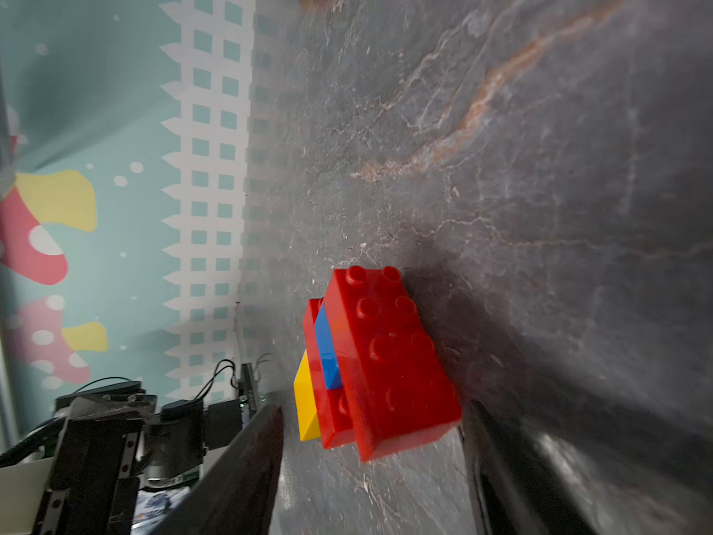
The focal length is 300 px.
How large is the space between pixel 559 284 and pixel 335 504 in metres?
0.211

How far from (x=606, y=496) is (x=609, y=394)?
22 millimetres

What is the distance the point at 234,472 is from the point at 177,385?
2.779 ft

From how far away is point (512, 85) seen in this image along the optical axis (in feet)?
0.286

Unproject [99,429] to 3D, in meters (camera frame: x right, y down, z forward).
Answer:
(-0.245, 0.144, 0.302)

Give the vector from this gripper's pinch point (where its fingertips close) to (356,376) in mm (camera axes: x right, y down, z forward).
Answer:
(-5, -14, 4)

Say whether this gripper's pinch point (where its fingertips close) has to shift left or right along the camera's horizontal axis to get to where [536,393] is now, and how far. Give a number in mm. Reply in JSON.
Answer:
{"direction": "right", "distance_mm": 46}

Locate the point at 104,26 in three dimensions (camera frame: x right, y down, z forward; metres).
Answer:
(-0.423, -0.378, 0.511)

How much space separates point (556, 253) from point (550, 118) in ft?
0.112

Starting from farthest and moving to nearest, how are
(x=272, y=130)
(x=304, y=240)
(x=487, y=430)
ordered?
(x=272, y=130), (x=304, y=240), (x=487, y=430)

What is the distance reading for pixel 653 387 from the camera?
60 mm

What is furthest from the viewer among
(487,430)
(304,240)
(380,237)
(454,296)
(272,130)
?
(272,130)

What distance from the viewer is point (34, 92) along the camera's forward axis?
50.5cm

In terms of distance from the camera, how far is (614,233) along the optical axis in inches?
2.59

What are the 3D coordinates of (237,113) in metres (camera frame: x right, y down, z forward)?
(-0.249, -0.302, 0.633)

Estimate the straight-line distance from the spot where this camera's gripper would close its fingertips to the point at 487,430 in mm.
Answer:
35

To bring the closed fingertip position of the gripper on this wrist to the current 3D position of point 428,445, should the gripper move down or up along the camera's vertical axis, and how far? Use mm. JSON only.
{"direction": "down", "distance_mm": 20}

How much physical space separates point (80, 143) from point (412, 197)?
2.240ft

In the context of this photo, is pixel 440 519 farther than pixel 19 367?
No

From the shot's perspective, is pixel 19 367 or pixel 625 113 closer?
pixel 625 113

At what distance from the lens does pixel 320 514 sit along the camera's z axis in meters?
0.238

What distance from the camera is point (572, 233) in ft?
0.241

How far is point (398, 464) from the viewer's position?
0.472 feet

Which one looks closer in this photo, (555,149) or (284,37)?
(555,149)

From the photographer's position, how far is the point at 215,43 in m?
0.578

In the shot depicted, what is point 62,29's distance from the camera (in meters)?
0.494

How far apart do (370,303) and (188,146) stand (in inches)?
25.86
